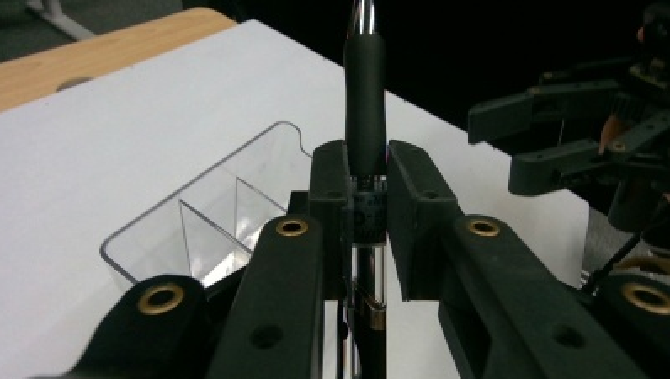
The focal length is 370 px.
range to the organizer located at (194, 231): 8.3 inches
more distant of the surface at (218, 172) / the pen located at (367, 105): the surface at (218, 172)
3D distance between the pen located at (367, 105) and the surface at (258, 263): 2.0 inches
